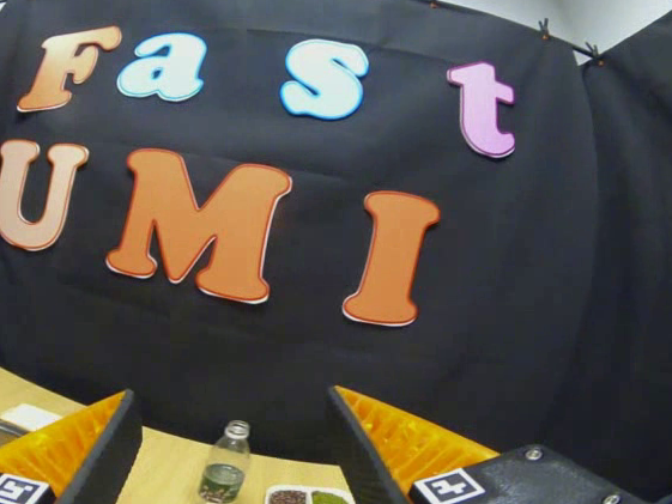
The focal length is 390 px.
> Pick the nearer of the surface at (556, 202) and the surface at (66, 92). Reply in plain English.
Looks like the surface at (66, 92).
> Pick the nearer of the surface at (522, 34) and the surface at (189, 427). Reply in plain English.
Looks like the surface at (189, 427).
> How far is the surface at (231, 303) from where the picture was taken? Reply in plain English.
The camera is 757 mm from the surface at (231, 303).
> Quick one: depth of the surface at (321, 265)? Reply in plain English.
The depth is 783 mm.
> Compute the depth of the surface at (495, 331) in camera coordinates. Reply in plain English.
Around 805 mm.
